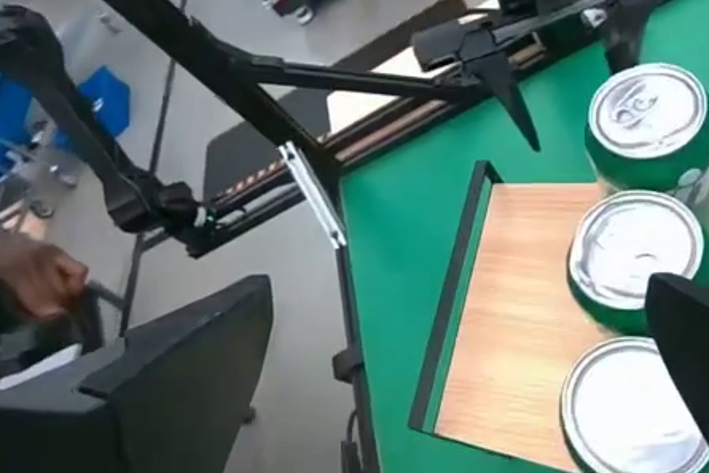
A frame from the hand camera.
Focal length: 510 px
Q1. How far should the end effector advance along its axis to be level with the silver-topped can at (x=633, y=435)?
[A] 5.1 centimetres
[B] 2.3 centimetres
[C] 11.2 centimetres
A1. A

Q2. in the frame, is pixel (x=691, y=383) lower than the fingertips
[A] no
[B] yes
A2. B

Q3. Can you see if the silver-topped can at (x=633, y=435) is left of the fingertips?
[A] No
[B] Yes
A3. A

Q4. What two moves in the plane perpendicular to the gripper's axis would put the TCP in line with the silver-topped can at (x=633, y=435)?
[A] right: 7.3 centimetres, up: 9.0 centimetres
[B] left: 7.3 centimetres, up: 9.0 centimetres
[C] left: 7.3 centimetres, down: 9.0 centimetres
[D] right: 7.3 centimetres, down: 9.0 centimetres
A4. D

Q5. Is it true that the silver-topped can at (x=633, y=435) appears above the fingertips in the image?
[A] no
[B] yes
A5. A

